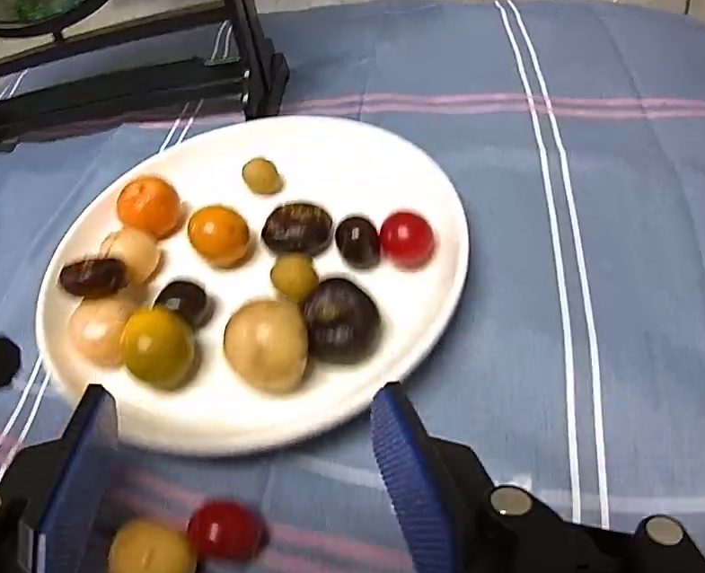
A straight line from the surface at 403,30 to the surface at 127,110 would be 27.4 cm long.
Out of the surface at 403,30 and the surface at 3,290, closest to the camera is the surface at 3,290.
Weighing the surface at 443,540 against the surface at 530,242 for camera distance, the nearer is the surface at 443,540.
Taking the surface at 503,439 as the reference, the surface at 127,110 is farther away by 21.5 cm.
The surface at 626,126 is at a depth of 35.0 cm.
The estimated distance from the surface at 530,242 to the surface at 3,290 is 36.2 cm.
